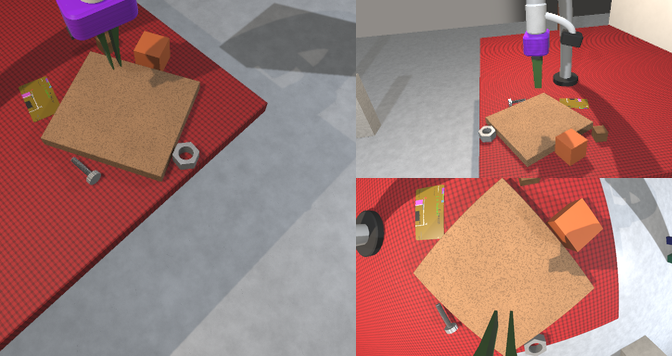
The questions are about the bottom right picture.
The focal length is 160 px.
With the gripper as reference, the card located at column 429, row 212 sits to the left.
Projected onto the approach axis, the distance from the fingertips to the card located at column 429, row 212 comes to 11.9 centimetres.
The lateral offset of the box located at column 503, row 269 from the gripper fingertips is 0.9 centimetres left.
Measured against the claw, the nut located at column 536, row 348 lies right.
